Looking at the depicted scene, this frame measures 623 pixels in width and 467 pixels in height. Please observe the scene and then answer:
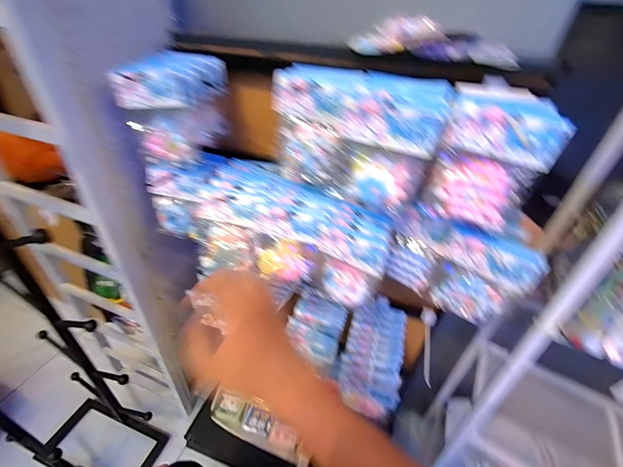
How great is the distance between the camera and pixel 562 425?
0.848 m

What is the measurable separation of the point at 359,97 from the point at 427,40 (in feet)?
0.550

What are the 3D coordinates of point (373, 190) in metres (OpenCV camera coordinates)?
(0.091, -0.063, 0.426)

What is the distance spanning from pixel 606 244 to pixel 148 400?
144.5 cm

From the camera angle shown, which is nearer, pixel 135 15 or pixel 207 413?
pixel 135 15

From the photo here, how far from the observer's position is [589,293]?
1.271 ft

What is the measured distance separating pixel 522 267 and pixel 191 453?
1175 mm

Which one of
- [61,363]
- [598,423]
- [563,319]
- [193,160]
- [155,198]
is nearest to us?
[563,319]

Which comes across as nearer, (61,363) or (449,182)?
(449,182)

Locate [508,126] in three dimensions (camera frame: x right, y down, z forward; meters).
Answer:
(0.244, -0.133, 0.363)

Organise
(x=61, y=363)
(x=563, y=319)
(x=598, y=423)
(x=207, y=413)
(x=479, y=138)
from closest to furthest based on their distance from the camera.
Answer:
(x=479, y=138) < (x=563, y=319) < (x=598, y=423) < (x=207, y=413) < (x=61, y=363)

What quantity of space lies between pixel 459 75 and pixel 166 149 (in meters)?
0.507

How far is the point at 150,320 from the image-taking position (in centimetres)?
77.6

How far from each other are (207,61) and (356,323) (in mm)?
654

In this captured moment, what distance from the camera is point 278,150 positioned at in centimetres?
53.0

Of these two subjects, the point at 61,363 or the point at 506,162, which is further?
the point at 61,363

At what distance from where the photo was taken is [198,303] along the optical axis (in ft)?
1.030

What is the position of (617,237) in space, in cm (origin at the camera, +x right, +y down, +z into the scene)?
(36.6, 0.4, 35.0)

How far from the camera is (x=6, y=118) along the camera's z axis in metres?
0.503

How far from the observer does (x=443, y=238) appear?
0.505 metres

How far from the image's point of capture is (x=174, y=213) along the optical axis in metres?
0.640

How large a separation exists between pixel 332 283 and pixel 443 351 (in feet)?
2.745

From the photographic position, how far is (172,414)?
1.077m
